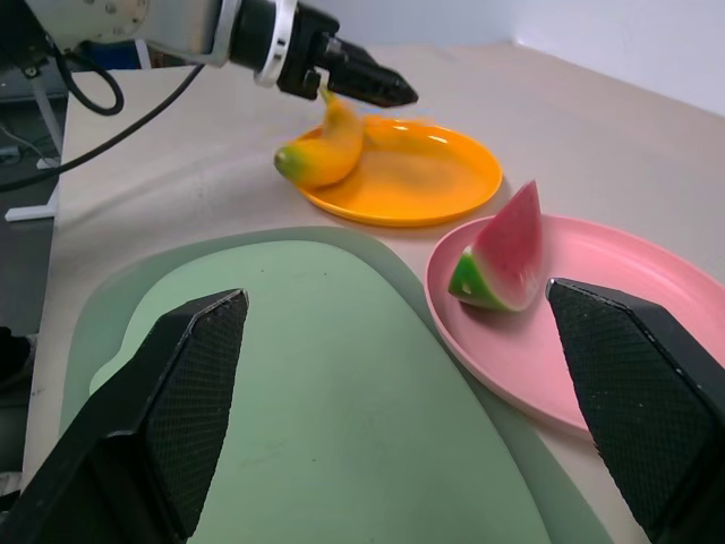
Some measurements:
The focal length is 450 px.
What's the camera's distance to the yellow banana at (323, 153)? 364 millimeters.
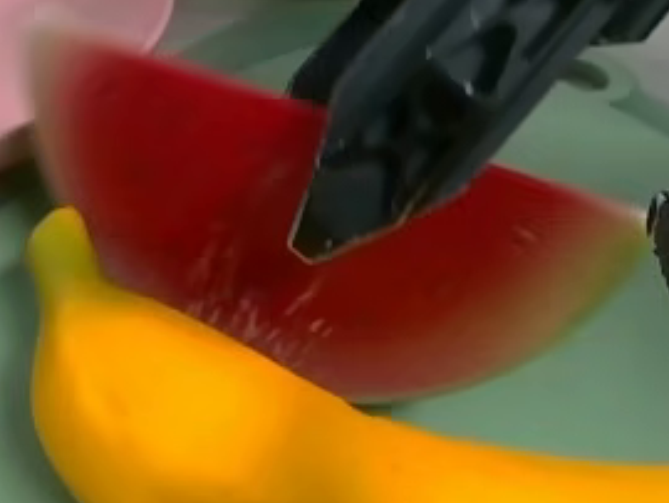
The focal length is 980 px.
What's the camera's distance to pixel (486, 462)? 171 millimeters.
